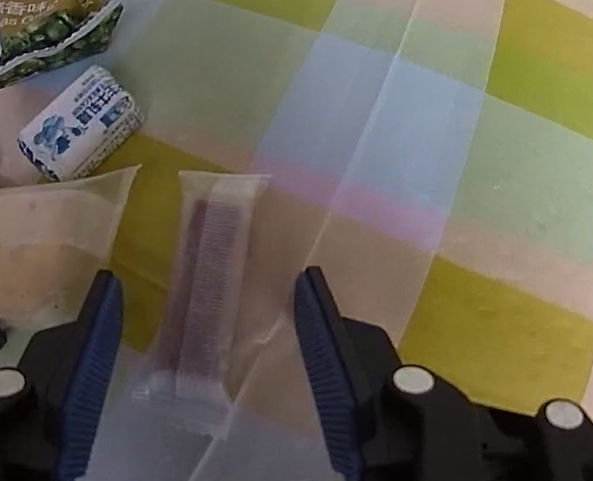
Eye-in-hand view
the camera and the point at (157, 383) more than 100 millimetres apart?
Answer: Yes
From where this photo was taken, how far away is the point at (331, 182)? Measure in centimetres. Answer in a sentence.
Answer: In camera coordinates, the point at (331, 182) has a depth of 14.2 centimetres.
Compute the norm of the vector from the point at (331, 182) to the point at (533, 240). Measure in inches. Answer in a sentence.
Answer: A straight line from the point at (331, 182) to the point at (533, 240) would be 2.4 inches long.
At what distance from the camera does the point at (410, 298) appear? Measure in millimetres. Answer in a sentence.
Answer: The distance between the lens and the point at (410, 298) is 132 millimetres.
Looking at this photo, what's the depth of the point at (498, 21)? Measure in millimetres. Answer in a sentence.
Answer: The distance between the lens and the point at (498, 21) is 161 millimetres.
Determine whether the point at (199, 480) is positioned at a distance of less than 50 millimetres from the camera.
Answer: No
